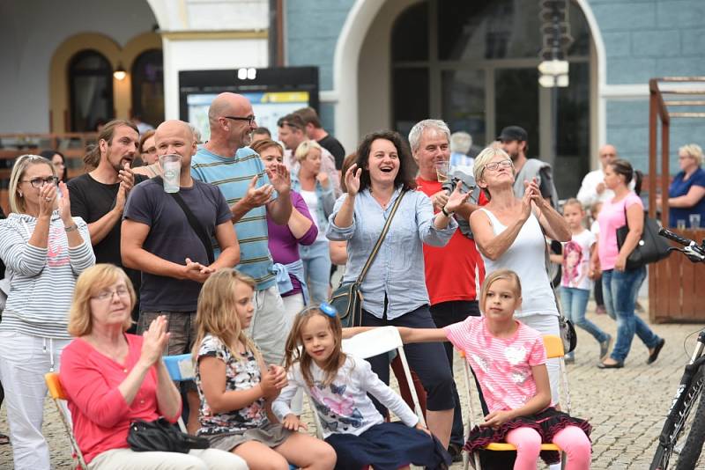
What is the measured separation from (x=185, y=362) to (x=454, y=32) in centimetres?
3231

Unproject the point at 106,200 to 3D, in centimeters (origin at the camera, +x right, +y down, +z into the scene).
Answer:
(-134, -19, 1446)

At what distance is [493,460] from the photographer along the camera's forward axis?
12312 millimetres

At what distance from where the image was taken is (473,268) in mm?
15008

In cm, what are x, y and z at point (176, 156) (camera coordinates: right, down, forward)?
(-82, -37, 1233)

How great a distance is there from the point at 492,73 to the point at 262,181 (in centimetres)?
3004

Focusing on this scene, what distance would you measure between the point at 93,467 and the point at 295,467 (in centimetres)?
129

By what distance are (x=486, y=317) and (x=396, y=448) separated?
115cm

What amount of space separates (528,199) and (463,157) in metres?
10.9

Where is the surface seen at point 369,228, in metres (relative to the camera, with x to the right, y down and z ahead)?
(0.09, -0.03, 13.32)

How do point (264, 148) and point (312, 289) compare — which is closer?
point (264, 148)

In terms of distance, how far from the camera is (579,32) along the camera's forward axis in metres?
41.6

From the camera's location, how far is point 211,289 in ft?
37.6

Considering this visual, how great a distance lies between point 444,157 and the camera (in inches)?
567

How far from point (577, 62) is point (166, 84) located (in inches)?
326

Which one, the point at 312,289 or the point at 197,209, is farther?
the point at 312,289

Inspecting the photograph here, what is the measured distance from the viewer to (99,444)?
10758 mm

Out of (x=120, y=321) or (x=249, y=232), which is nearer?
(x=120, y=321)

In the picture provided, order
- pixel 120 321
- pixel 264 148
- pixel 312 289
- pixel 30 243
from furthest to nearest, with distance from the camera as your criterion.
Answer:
pixel 312 289 > pixel 264 148 > pixel 30 243 > pixel 120 321

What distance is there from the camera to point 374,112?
4366 cm

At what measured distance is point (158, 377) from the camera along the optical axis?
11.0 meters

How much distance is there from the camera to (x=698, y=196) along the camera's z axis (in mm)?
28609

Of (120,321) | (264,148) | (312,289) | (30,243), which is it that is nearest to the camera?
(120,321)
